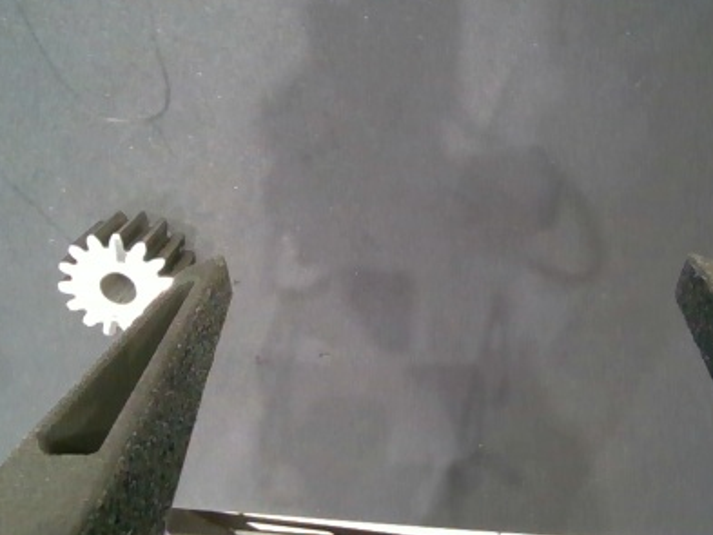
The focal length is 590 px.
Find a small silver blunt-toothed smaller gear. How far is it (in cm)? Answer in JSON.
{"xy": [127, 256], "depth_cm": 24.6}
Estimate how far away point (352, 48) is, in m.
0.241
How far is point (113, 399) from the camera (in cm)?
8.8
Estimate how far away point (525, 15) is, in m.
0.237
